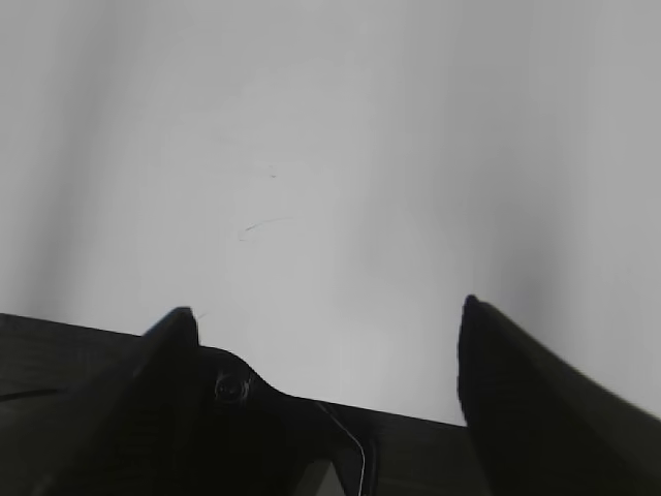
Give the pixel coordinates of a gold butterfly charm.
I don't see any gold butterfly charm in this image.
Point to a faint scuff, then give the depth in inches.
[261, 223], 16.0in
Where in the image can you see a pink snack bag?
No pink snack bag in view, so I can't say.
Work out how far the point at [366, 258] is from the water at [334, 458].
I don't see the water anywhere in the frame.
